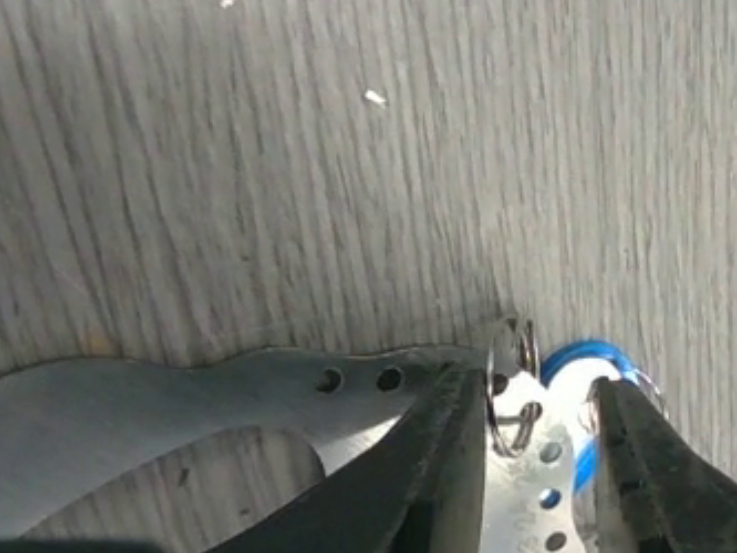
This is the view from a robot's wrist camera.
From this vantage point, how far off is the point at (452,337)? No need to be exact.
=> Approx. 6 inches.
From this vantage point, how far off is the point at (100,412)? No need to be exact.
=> Approx. 6 inches.
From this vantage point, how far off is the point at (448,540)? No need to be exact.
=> Approx. 4 inches.
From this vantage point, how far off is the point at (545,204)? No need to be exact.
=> Approx. 6 inches.
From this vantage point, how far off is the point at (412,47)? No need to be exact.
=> Approx. 5 inches.
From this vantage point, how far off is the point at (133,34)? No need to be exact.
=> Approx. 5 inches.
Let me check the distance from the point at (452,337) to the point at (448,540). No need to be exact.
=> Approx. 3 inches.
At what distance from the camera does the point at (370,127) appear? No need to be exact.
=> Approx. 5 inches.
